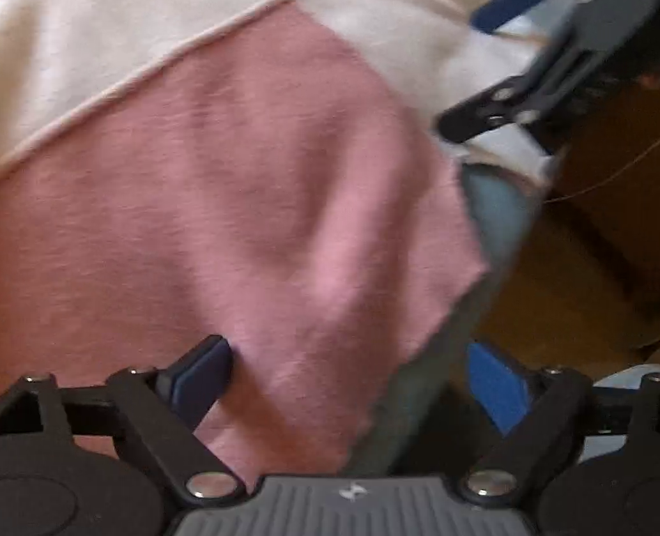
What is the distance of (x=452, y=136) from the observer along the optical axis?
0.205 m

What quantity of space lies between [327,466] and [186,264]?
0.275 feet

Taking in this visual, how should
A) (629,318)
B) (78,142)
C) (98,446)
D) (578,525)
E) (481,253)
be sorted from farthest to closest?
(629,318) > (481,253) > (78,142) > (98,446) > (578,525)

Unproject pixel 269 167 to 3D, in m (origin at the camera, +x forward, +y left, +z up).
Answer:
(0.179, 0.023, 0.039)

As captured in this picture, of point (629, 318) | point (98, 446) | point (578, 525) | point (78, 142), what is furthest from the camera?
point (629, 318)

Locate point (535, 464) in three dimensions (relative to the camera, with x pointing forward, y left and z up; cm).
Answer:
(6.4, -3.1, -3.1)

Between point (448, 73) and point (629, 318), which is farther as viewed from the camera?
point (629, 318)

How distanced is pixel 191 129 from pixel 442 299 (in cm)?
11.9

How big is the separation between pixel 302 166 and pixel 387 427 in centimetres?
10.4

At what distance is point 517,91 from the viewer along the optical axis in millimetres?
161

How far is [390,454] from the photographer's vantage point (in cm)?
16.4

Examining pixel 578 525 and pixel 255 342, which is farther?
pixel 255 342

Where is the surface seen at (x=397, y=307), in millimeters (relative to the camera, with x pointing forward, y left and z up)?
(178, -25, -15)

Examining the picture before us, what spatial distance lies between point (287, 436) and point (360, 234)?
8.0 cm

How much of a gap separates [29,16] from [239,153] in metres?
0.129

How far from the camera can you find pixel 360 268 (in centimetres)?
17.7

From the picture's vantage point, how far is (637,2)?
112mm

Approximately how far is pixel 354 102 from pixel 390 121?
18mm

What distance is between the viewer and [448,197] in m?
0.199

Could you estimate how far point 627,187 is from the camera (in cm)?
75.6

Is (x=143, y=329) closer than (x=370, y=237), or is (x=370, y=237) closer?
(x=143, y=329)

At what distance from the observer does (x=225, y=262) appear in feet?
0.538

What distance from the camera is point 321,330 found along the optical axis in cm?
16.5
